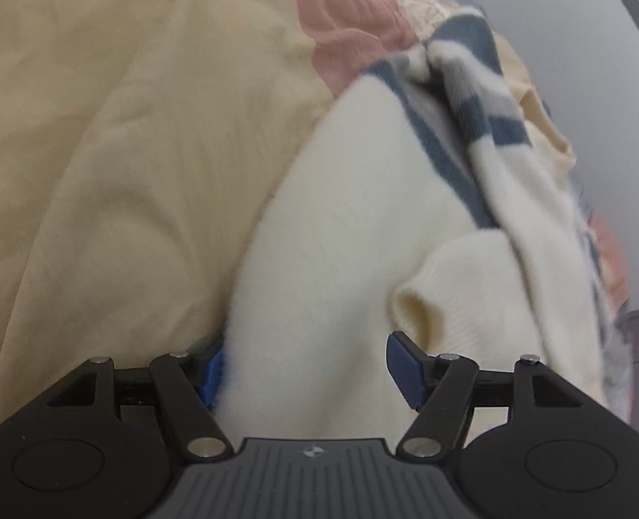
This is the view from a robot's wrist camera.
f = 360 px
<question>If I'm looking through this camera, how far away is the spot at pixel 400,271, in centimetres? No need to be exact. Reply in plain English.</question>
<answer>Relative to the camera, the spot at pixel 400,271 sits at a depth of 21 cm.</answer>
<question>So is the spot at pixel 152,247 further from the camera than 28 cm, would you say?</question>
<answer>no</answer>
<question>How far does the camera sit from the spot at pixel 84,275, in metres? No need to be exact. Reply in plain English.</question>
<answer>The camera sees the spot at pixel 84,275 at a depth of 0.11 m.</answer>
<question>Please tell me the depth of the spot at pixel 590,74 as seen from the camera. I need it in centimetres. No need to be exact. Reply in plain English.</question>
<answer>Relative to the camera, the spot at pixel 590,74 sits at a depth of 113 cm.</answer>
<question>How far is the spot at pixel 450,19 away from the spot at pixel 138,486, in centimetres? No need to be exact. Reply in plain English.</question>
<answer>As the crow flies, the spot at pixel 450,19 to the spot at pixel 138,486 is 46 cm.</answer>
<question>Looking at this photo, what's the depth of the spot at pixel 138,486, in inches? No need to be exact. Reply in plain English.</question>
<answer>The range from the camera to the spot at pixel 138,486 is 2 in.</answer>
